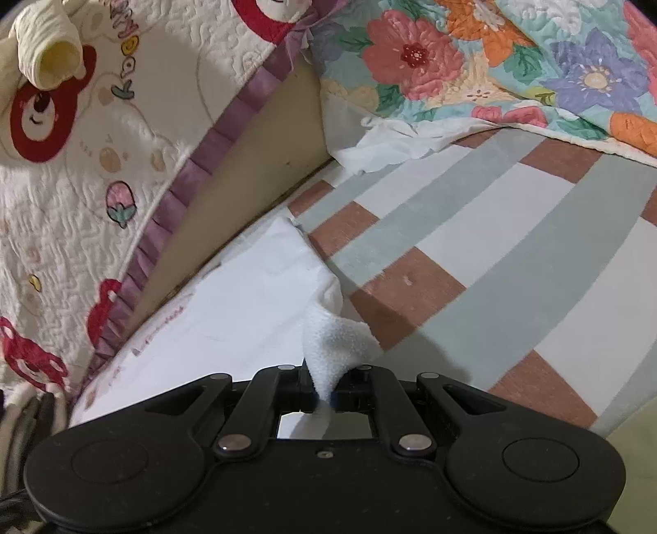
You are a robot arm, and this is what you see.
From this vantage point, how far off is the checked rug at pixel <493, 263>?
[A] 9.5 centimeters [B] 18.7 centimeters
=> B
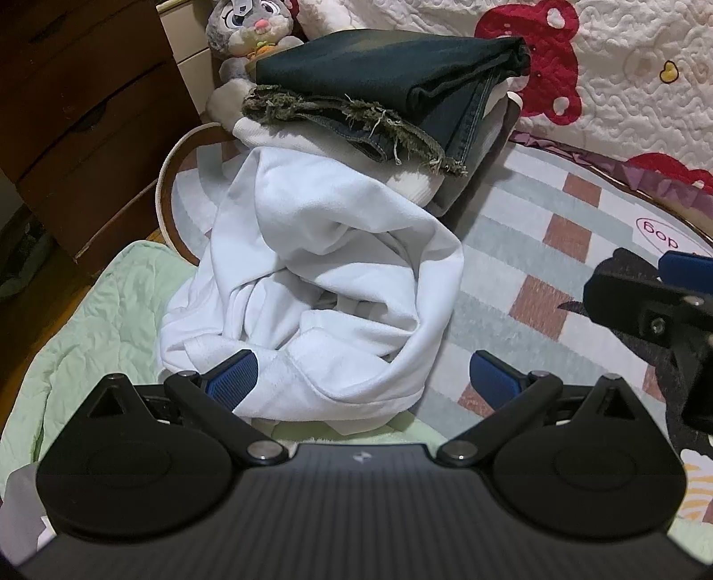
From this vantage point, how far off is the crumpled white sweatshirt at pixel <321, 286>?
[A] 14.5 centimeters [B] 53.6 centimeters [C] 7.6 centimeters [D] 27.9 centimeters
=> D
